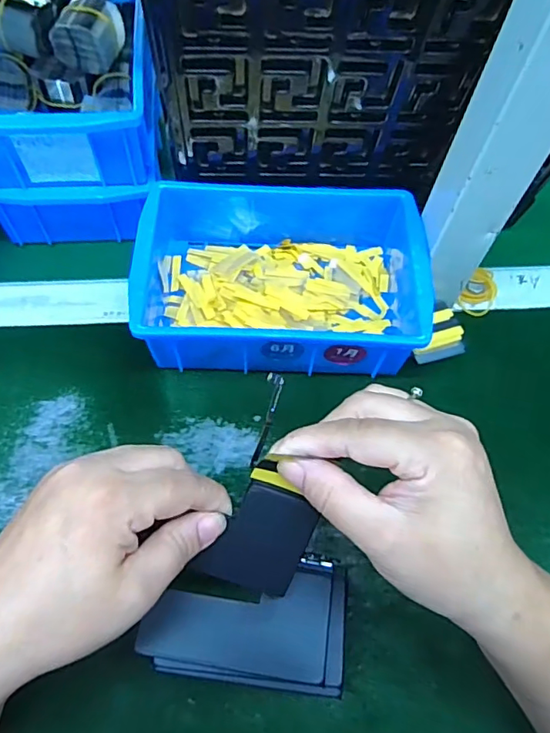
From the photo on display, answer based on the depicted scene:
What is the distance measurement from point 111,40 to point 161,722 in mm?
448

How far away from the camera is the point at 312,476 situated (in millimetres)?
225

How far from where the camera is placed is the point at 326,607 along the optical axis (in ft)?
0.90

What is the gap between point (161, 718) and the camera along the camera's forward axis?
0.28 meters

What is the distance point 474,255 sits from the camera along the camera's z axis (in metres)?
0.37

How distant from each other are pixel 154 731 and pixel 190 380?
215 mm

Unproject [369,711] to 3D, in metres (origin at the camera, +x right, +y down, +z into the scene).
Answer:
(0.053, 0.193, 0.289)

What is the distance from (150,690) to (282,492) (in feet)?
0.48

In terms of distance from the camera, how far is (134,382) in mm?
381

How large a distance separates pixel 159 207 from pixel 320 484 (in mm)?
250

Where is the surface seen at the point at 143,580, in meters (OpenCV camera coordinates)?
(-0.053, 0.087, 0.209)

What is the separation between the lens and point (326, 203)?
16.16 inches

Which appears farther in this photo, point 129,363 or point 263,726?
point 129,363

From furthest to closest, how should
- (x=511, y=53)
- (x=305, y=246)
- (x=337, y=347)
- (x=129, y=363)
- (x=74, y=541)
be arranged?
1. (x=305, y=246)
2. (x=129, y=363)
3. (x=337, y=347)
4. (x=511, y=53)
5. (x=74, y=541)

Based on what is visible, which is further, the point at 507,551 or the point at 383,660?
the point at 383,660

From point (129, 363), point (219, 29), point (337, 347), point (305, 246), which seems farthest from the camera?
point (305, 246)

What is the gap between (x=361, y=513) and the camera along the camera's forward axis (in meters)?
0.21

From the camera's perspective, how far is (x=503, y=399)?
0.39 metres

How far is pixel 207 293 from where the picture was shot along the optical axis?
0.40 m

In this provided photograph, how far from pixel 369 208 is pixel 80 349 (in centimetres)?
24.9

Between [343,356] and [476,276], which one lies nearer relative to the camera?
[343,356]

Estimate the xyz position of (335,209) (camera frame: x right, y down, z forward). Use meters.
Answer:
(0.048, -0.125, 0.414)

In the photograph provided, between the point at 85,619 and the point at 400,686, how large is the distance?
195 mm
